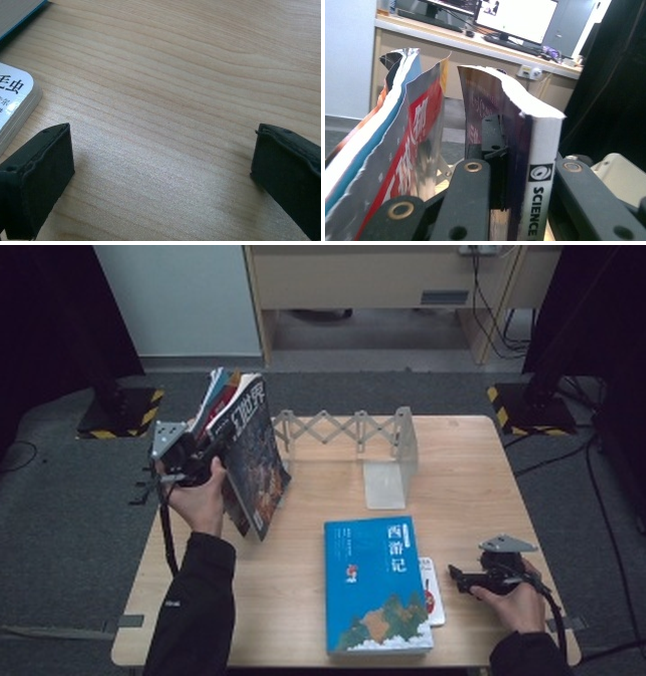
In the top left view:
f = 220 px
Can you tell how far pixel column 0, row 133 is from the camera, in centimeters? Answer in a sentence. Seen from the camera, pixel column 0, row 133 lies at a depth of 9.2cm.
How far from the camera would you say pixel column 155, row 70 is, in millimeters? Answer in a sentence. Along the camera's viewing axis, pixel column 155, row 70 is 126mm out.
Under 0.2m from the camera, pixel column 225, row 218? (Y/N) Y.
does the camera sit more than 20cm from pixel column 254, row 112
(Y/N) N.
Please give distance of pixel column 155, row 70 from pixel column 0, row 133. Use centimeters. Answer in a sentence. The direct distance between pixel column 155, row 70 and pixel column 0, row 133 works out to 8.4cm.
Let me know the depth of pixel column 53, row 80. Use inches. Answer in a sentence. In this image, the depth of pixel column 53, row 80 is roughly 4.7in.
